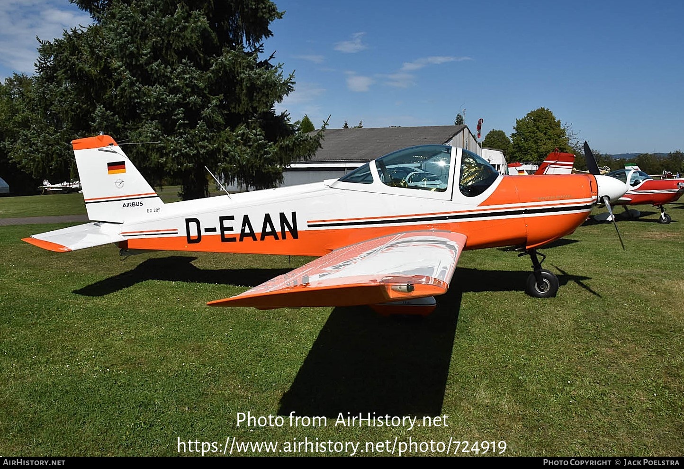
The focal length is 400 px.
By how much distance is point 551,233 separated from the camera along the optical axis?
206 inches

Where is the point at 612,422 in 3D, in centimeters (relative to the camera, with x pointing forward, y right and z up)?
(301, 205, -143)

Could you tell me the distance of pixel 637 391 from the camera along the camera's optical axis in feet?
11.2

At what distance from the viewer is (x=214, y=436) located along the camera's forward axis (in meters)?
2.94

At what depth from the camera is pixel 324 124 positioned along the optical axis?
12461mm

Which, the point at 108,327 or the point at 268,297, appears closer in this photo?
the point at 268,297

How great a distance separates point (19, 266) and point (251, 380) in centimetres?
713

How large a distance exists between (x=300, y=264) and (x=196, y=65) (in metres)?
8.08

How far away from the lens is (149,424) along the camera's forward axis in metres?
3.06

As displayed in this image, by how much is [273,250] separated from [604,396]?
4.16m

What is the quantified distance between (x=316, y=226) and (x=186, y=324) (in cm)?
210

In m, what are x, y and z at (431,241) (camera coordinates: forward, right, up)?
(4.29, 0.96, -0.07)

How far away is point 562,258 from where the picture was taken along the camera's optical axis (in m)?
8.23

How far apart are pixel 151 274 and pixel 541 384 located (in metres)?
6.63

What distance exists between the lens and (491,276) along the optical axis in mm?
7008

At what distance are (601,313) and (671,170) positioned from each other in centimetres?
4871

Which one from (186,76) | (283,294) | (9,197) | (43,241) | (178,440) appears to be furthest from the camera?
(9,197)

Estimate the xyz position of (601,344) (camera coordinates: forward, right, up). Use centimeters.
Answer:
(428, 279, -118)

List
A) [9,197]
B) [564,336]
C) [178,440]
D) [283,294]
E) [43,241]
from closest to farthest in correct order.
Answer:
[283,294] < [178,440] < [564,336] < [43,241] < [9,197]

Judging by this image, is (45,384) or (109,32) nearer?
(45,384)

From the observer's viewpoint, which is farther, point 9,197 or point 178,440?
point 9,197

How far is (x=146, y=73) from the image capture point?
1148 centimetres

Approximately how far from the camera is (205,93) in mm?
11648
